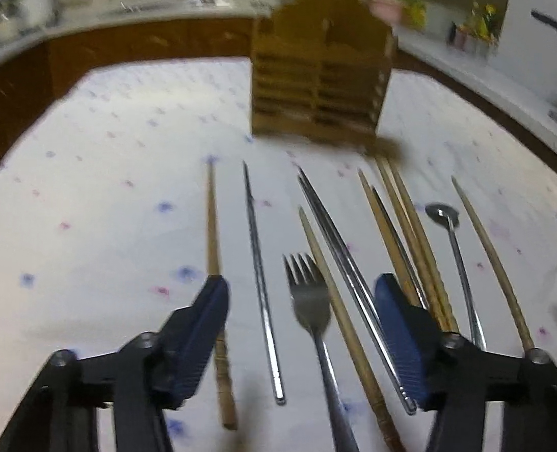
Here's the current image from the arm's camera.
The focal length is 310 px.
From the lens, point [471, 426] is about 4.6 centimeters away.
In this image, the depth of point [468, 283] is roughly 20.8 centimeters.
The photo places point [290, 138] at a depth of 34.6 centimeters.
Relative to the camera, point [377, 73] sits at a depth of 27.2 centimeters.
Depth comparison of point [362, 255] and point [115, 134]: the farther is point [115, 134].
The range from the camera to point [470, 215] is 26.9 centimeters.
